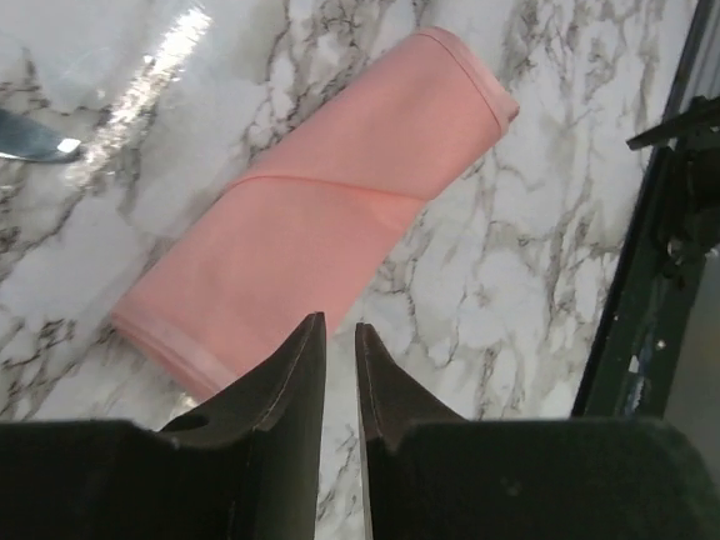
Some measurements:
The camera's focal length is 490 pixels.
distance from camera to point (620, 201):
45.0 cm.
distance from camera to point (565, 151):
40.2 cm.
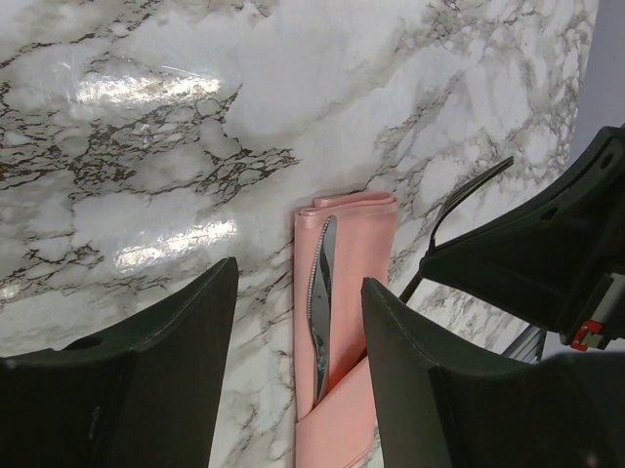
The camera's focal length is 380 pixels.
distance from camera to point (300, 29):
21.7 cm.
distance from camera to point (564, 330):
19.6 cm.
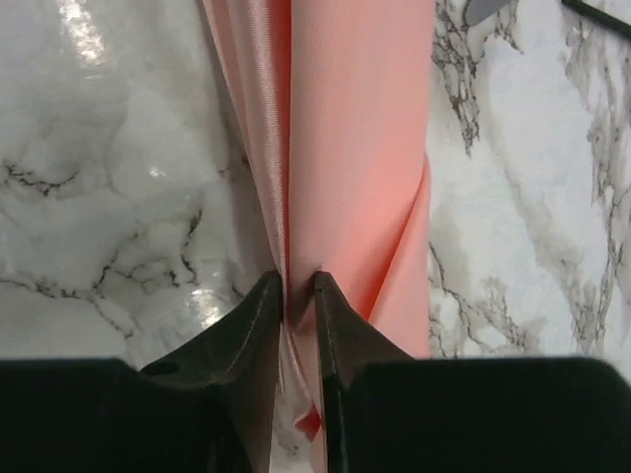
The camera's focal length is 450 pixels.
distance from camera to point (166, 80):
14.3 cm.
distance from camera to point (323, 205):
15.6 cm.
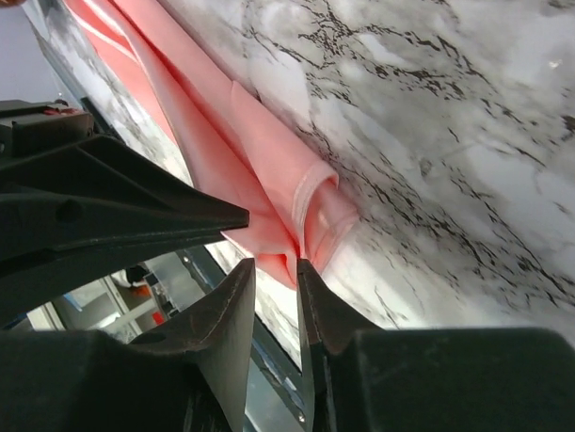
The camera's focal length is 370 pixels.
distance from camera to point (355, 182):
15.1 cm.
distance from camera to point (139, 194):
15.9 cm.
